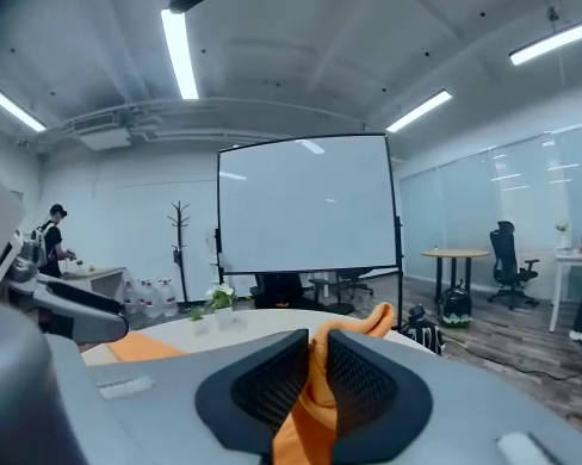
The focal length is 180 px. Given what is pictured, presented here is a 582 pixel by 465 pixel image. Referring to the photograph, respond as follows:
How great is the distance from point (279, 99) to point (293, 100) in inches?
10.81

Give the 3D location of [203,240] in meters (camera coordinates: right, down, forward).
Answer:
(-1.430, 0.115, 2.865)

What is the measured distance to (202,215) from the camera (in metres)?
2.911

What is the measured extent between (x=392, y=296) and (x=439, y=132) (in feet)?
10.947

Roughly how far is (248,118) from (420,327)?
3.758 meters

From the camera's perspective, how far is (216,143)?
309.5 cm

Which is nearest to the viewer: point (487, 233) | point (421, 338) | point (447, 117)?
point (421, 338)

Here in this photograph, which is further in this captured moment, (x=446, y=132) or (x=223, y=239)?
(x=446, y=132)

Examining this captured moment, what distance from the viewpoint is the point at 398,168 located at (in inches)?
149.40

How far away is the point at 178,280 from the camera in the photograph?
2678mm

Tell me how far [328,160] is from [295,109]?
2.625 metres

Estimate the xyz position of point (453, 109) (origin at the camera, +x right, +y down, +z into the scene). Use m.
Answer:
(2.931, -2.431, 2.196)

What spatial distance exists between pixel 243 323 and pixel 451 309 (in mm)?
1978

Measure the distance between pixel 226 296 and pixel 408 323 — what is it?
4.022ft

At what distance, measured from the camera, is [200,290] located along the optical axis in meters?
2.773

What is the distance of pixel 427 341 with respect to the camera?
0.896 metres

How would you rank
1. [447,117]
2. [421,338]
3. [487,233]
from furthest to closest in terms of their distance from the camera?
[447,117], [487,233], [421,338]

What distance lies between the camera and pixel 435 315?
1.608 metres

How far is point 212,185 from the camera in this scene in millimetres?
3025

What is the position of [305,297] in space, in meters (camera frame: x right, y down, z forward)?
(0.135, 0.637, 1.694)

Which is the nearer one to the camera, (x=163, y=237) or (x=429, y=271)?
(x=163, y=237)

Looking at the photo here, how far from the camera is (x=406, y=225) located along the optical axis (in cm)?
365.3

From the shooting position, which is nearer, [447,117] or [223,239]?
[223,239]
